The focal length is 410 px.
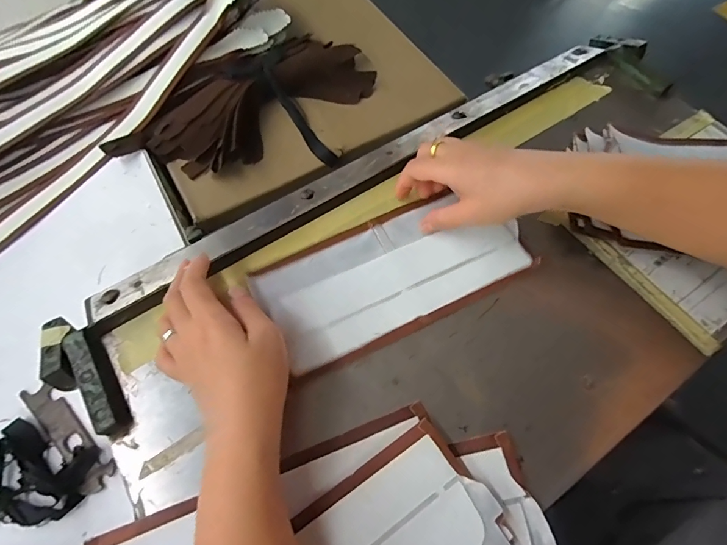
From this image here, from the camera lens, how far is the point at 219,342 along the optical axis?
25.0cm

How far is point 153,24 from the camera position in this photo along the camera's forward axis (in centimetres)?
57.6

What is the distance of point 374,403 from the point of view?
0.989 ft

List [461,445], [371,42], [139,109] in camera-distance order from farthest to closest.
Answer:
[371,42] → [139,109] → [461,445]

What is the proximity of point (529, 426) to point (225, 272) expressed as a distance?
26.5 cm

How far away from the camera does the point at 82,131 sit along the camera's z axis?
547 millimetres

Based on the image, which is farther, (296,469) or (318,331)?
(318,331)

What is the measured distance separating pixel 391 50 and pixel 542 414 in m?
0.606

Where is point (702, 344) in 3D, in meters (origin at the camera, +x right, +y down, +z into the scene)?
(0.269, 0.057, 0.325)

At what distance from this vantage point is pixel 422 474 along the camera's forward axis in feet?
0.886

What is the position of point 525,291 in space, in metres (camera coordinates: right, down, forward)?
(0.137, 0.016, 0.346)

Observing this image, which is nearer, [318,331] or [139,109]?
[318,331]

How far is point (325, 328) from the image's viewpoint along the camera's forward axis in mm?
323

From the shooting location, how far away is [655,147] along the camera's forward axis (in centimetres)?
38.0

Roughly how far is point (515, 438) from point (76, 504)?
0.397m

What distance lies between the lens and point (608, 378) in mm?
311

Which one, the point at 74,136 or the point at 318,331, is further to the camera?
the point at 74,136

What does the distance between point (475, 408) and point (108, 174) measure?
52.0 cm

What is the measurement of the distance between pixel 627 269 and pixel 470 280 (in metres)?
0.137

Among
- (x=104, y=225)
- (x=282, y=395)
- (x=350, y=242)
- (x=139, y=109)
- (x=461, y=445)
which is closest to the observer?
(x=282, y=395)

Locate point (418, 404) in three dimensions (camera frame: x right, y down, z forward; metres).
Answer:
(0.041, 0.097, 0.301)

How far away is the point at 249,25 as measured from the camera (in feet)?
2.024

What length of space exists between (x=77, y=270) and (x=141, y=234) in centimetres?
8.4
